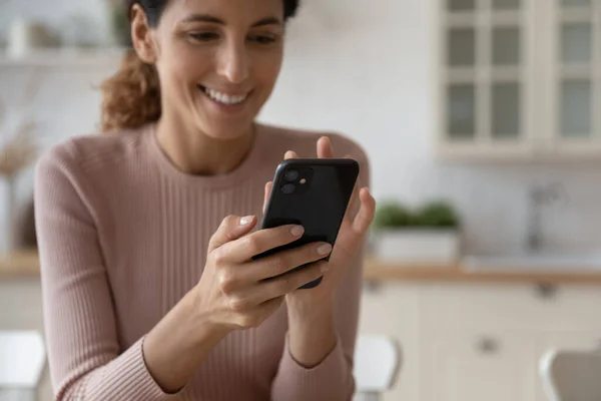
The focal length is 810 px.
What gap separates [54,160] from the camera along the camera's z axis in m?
1.21

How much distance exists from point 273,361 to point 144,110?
466mm

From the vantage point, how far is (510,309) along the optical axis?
108 inches

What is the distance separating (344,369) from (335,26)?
2.39 meters

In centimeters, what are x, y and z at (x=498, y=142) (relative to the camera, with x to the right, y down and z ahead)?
(73, -21, 302)

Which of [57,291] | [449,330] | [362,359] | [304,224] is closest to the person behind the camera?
[304,224]

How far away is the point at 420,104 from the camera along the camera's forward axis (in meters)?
3.34

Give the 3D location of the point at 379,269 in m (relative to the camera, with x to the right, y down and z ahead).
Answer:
(0.27, 0.23, 2.77)

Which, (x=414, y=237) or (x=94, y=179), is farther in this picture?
(x=414, y=237)

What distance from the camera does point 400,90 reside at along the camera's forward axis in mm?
3348

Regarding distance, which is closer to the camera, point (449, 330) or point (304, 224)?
point (304, 224)

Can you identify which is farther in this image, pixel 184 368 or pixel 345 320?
pixel 345 320

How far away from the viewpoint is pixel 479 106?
3045 mm

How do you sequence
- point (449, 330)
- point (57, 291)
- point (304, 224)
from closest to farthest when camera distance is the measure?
point (304, 224), point (57, 291), point (449, 330)

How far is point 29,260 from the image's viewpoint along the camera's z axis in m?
2.93

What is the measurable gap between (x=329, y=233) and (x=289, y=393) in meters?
0.35

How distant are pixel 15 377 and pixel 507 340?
1.70 m

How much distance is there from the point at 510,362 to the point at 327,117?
1241 mm

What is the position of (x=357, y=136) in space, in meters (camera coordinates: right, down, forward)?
(0.23, -0.26, 3.37)

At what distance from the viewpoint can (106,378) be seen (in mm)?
1012

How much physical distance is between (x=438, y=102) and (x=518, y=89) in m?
0.30

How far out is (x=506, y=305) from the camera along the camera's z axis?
274 cm

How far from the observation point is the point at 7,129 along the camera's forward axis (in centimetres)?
351
